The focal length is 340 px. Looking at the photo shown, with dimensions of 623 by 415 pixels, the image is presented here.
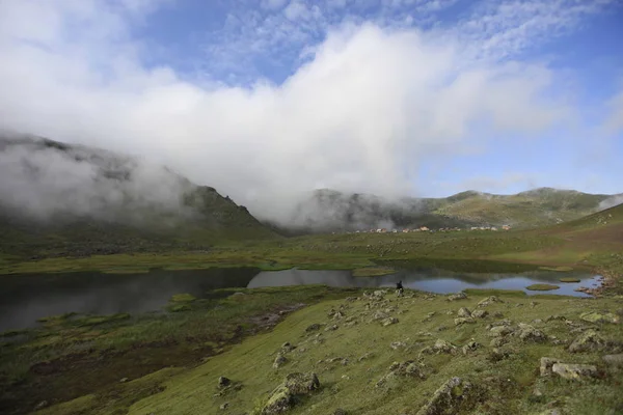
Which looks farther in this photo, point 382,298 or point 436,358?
point 382,298

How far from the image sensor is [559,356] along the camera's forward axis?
19078 millimetres

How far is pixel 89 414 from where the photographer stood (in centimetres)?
4034

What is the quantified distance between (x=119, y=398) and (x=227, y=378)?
1606 cm

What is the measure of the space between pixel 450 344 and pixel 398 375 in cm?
565

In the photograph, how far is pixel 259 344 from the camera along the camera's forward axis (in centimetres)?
5809

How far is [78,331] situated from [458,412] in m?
89.6

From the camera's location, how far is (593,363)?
17062mm

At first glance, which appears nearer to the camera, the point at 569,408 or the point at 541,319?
the point at 569,408

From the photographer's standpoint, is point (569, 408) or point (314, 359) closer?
point (569, 408)

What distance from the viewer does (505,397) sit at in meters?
16.2

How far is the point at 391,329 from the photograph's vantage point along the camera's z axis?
132 ft

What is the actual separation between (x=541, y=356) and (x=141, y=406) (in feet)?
134

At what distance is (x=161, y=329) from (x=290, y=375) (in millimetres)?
55250

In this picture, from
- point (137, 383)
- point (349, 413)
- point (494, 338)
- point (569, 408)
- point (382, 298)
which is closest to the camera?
point (569, 408)

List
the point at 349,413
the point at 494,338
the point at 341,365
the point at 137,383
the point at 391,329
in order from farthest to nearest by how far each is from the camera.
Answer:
the point at 137,383
the point at 391,329
the point at 341,365
the point at 494,338
the point at 349,413

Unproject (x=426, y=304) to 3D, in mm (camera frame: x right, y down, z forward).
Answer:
(16950, 14343, 50219)

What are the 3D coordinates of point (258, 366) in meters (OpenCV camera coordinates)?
(-6.49, 19.36, 41.28)

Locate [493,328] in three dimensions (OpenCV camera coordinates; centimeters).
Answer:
(1473, 977, 2747)

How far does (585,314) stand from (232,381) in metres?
34.1

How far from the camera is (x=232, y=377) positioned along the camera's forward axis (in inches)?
1590

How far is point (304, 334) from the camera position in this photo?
178 ft

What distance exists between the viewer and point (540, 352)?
20469mm
